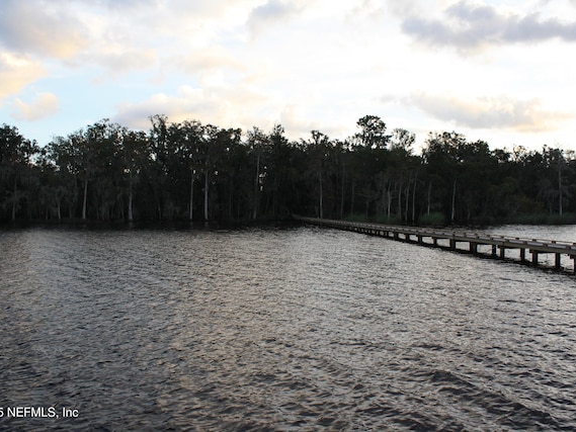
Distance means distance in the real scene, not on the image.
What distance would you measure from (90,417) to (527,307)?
15908mm

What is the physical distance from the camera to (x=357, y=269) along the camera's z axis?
2741cm

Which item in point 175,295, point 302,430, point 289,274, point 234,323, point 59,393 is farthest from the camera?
point 289,274

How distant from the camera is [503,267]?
95.4 ft

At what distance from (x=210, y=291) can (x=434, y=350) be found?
36.2 ft

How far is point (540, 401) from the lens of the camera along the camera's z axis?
9.42m

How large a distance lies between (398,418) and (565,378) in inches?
187

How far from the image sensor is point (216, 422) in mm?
8577

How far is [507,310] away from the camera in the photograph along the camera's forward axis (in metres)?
17.1

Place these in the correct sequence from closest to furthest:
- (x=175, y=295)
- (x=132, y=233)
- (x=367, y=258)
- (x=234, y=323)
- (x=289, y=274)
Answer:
1. (x=234, y=323)
2. (x=175, y=295)
3. (x=289, y=274)
4. (x=367, y=258)
5. (x=132, y=233)

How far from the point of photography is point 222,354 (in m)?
12.3

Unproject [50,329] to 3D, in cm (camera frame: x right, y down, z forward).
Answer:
(-755, 360, 1438)

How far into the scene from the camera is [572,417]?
28.7 feet

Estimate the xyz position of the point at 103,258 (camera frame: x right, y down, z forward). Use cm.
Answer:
(-1281, 296, 3146)

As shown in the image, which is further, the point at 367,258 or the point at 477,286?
the point at 367,258

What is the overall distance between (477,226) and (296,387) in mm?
76346

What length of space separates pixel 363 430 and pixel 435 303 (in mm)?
11071

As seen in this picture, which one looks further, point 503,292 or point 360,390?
point 503,292

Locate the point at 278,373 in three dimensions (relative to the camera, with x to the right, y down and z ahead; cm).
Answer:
(-22, 383, 1093)

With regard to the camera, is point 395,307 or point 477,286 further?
point 477,286

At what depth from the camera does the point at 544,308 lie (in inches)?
688

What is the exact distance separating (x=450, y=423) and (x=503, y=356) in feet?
14.5

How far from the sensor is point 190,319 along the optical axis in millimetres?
15745
